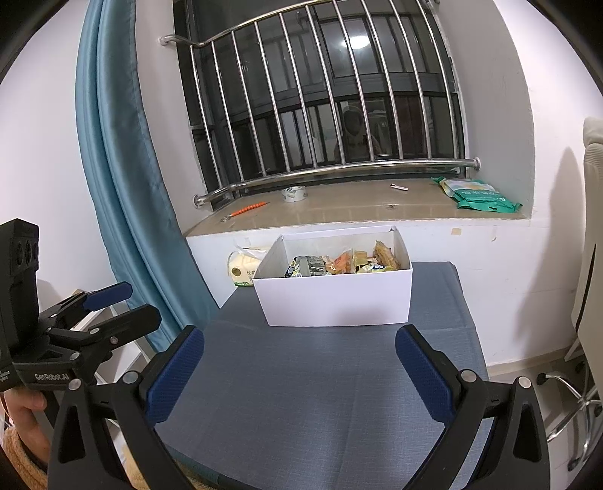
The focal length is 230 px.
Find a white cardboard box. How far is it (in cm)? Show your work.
Location: (373, 298)
Edges: (253, 282), (412, 273)
Size in pixels = sqrt((412 - 253)^2 + (282 - 273)^2) = 159 px
Real size ≈ 27.8 cm
Depth = focal length * real size / size in pixels = 230 * 27.8 / 159 = 40.2 cm
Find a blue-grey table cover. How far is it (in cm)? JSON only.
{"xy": [277, 407], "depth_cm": 30.4}
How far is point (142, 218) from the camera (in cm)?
61.0
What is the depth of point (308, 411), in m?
0.290
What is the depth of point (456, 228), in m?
0.503
